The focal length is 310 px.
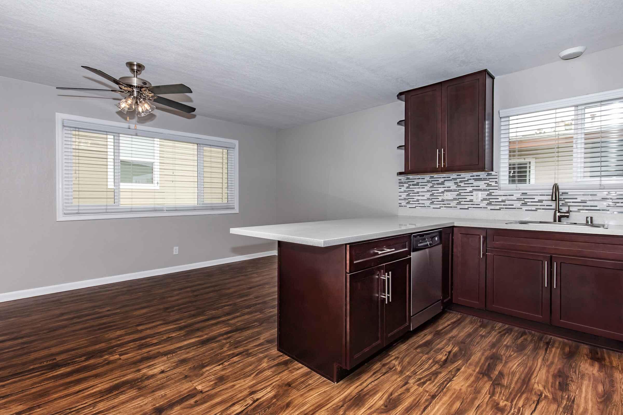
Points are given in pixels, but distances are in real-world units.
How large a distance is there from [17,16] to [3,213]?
2.26 meters

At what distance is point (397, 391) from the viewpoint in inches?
69.6

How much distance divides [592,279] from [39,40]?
468 centimetres

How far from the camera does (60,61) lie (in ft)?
9.39

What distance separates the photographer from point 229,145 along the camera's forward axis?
17.2 feet

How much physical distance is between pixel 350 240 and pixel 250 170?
13.5ft

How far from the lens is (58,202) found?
12.0 feet

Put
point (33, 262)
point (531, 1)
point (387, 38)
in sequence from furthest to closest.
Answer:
point (33, 262) > point (387, 38) > point (531, 1)

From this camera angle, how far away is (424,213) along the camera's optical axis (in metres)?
3.75

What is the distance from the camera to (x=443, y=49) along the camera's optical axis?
264cm

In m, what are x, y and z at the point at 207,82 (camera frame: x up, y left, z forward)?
(1.38, 1.15, 3.36)

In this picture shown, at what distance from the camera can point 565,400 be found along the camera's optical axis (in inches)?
66.1

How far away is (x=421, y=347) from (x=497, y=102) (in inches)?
104

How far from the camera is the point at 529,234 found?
2.51 m

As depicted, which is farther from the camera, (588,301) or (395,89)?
(395,89)

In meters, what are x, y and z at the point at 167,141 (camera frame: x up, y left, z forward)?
(0.98, 2.16, 4.56)

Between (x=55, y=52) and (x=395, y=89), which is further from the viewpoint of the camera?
(x=395, y=89)

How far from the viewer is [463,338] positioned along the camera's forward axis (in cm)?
243

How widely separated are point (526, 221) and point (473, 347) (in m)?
1.43

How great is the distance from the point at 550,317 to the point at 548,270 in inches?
14.7

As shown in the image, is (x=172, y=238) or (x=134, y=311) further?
(x=172, y=238)

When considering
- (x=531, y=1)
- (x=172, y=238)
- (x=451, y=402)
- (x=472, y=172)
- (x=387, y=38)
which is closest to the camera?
(x=451, y=402)

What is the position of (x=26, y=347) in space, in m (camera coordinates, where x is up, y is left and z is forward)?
(-1.05, 2.14, 2.29)
